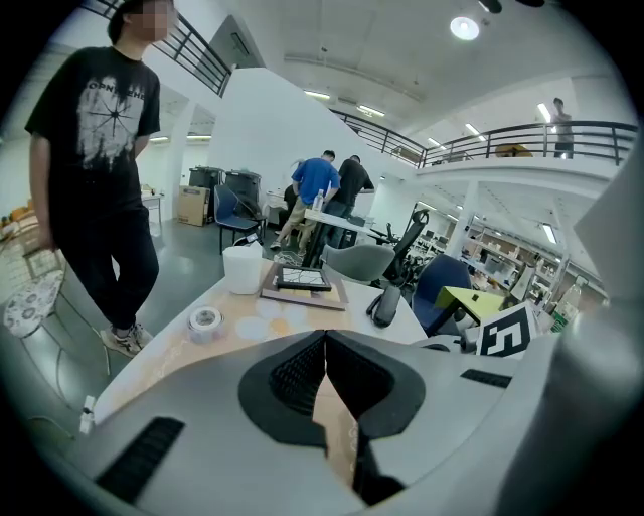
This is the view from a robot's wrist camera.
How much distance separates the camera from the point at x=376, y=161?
9.1 feet
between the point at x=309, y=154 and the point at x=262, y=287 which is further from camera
The point at x=309, y=154
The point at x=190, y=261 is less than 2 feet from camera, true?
No
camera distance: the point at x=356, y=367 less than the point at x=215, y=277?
Yes
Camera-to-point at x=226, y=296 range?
1.1 feet
